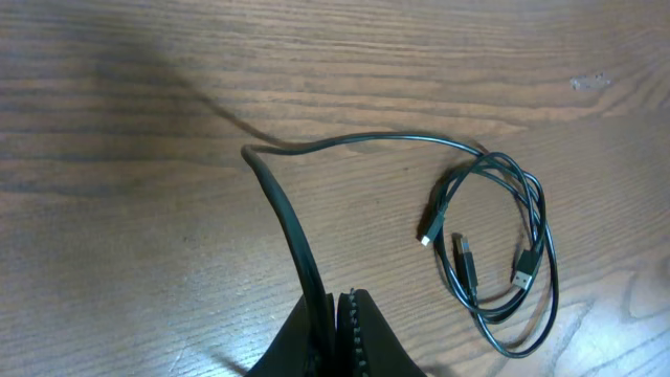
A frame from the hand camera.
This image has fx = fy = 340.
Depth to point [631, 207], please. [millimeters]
Approximately 394 mm.
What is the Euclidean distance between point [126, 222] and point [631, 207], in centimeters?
About 50.6 cm apart.
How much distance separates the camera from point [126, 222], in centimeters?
Around 18.6 cm.
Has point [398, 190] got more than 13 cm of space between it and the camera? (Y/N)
Y
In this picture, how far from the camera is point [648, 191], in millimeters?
About 416 mm.
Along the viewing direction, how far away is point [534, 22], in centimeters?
Roughly 38.0 cm from the viewpoint.
